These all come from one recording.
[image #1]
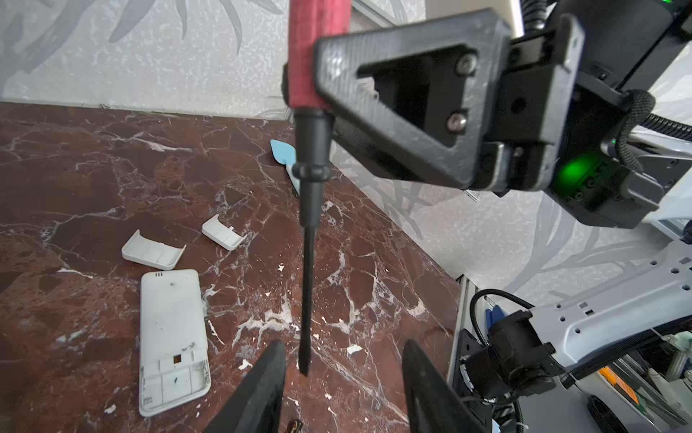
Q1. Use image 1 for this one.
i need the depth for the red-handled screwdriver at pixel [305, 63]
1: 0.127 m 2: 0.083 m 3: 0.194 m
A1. 2: 0.083 m

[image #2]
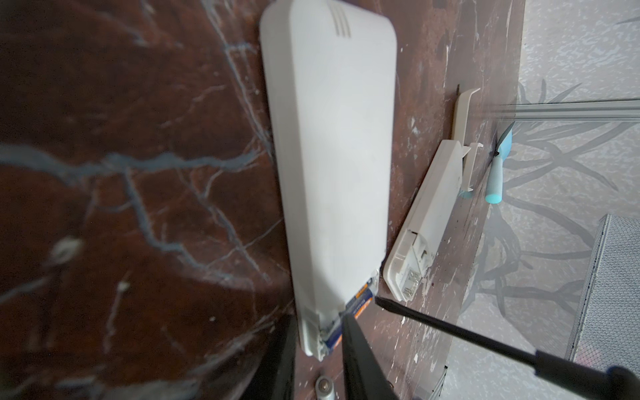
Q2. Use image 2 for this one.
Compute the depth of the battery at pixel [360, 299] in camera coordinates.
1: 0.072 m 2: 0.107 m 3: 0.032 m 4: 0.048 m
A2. 2: 0.107 m

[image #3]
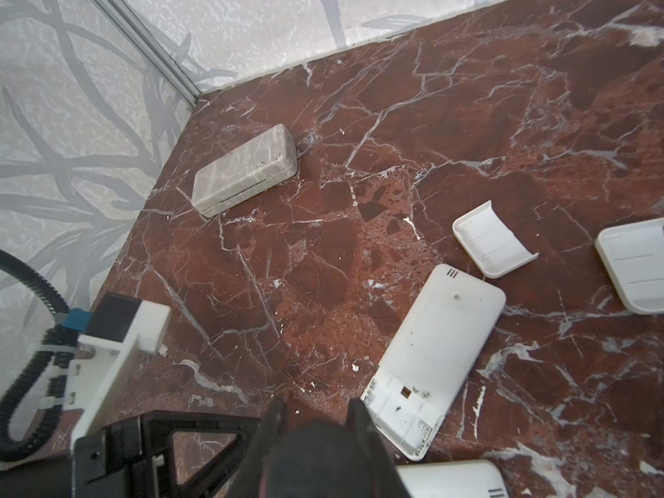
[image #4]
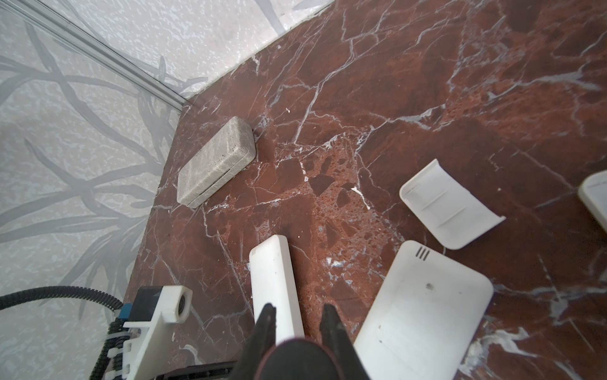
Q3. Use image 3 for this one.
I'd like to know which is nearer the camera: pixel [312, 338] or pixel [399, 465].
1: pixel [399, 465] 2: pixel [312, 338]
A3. 1: pixel [399, 465]

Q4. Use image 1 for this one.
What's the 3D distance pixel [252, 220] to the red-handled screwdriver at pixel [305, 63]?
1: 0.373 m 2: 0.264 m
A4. 1: 0.373 m

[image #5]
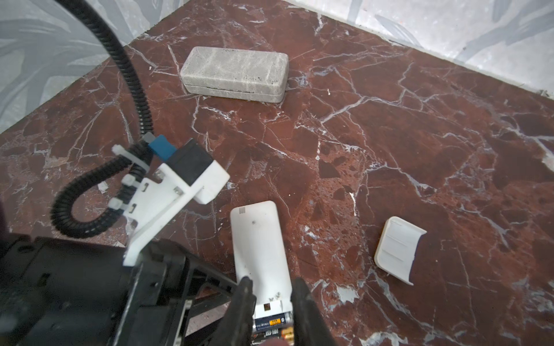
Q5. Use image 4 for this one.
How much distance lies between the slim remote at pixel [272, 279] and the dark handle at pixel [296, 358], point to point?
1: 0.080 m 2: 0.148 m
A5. 2: 0.148 m

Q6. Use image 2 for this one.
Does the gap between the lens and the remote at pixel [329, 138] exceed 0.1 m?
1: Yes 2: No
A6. 2: No

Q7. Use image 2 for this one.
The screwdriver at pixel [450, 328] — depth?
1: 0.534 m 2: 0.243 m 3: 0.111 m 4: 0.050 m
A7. 3: 0.111 m

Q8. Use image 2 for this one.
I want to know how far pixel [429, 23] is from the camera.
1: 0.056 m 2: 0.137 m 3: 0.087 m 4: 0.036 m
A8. 2: 0.137 m

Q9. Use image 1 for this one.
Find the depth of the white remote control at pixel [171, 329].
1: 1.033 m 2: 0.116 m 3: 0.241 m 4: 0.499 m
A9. 3: 0.241 m

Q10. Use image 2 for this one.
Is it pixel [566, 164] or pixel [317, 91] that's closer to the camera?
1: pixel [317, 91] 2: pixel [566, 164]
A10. 1: pixel [317, 91]

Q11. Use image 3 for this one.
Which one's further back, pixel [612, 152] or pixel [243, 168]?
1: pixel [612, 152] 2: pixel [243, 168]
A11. 2: pixel [243, 168]

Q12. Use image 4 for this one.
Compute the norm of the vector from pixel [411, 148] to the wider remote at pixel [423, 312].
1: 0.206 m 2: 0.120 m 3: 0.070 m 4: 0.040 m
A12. 2: 0.120 m

